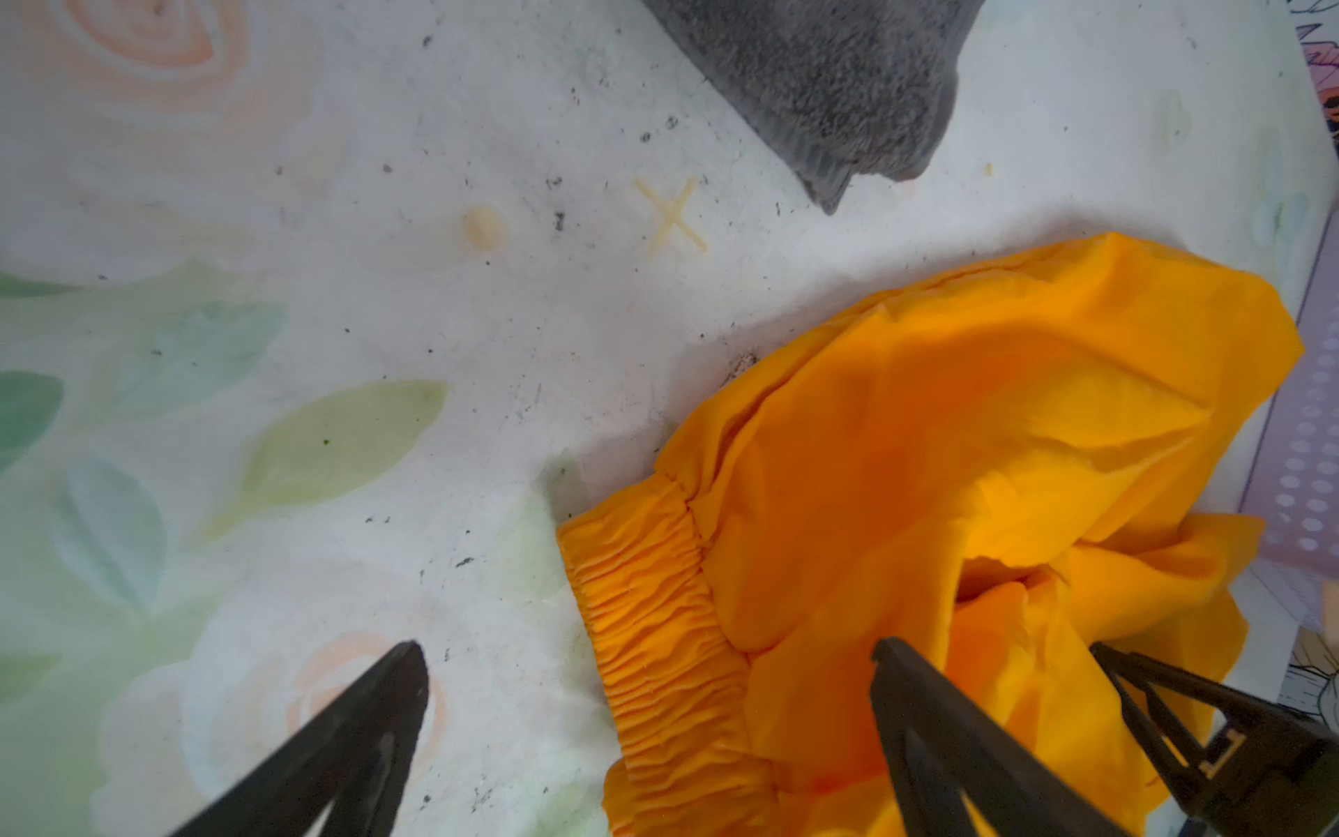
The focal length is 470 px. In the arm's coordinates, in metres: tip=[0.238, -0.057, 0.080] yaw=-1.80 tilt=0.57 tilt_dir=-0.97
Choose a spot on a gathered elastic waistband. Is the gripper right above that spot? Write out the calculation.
Gathered elastic waistband: pixel (653, 579)
Where the gripper would land: (575, 568)
Gap right in the image ≈ 0.024 m
Gap up in the image ≈ -0.005 m
Image right, in the arm's axes = (cos(yaw), sin(yaw)) = (cos(-1.80), sin(-1.80)) = (-0.227, -0.974)
Image up, in the arm's axes = (-sin(yaw), cos(yaw)) = (0.974, -0.227)
Move = gap right × image right + gap up × image up = 0.024 × (-0.227, -0.974) + (-0.005) × (0.974, -0.227) = (-0.010, -0.022) m
Goal = tip + move = (0.238, -0.057) + (-0.010, -0.022) = (0.228, -0.079) m
Length of the move = √((-0.010)² + (-0.022)²) = 0.024 m
Lined up (within 0.02 m)? 0.024 ≥ 0.02, so no
